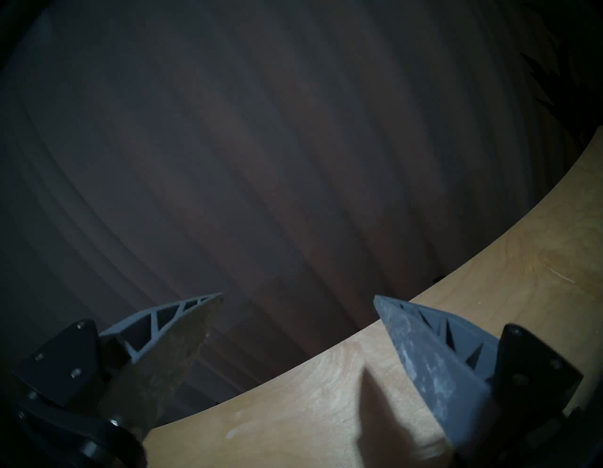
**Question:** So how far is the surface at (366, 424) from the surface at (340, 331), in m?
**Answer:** 0.892 m

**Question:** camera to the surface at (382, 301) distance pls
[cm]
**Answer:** 10.3 cm

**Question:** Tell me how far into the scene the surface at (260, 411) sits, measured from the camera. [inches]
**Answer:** 9.0 in

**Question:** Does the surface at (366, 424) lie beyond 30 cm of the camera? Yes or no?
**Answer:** no

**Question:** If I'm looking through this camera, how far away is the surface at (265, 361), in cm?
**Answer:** 100.8 cm

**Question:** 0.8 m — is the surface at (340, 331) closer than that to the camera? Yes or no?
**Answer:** no

